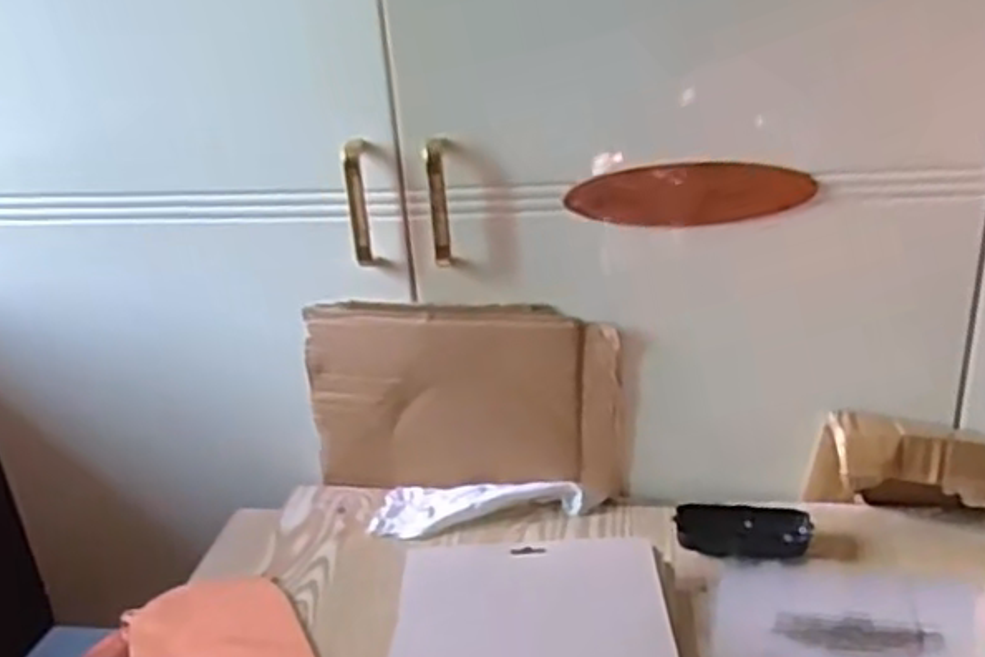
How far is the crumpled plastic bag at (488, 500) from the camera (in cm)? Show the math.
Endpoints: (373, 515), (585, 504)
Physical span ≈ 18.6 cm
Apparent span = √((585 − 373)² + (515 − 504)²) = 212 px
Focal length ≈ 1010 px
Depth = focal length × physical span ÷ apparent span = 1010 × 18.6 ÷ 212 = 88.6 cm
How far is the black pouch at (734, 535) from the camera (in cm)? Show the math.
Endpoints: (675, 528), (813, 536)
Physical span ≈ 11.4 cm
Apparent span = √((813 − 675)² + (536 − 528)²) = 138 px
Depth = focal length × physical span ÷ apparent span = 1010 × 11.4 ÷ 138 = 83.4 cm
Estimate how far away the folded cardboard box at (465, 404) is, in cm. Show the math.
Endpoints: (309, 402), (627, 406)
Physical span ≈ 28.0 cm
Apparent span = √((627 − 309)² + (406 − 402)²) = 318 px
Depth = focal length × physical span ÷ apparent span = 1010 × 28.0 ÷ 318 = 88.9 cm
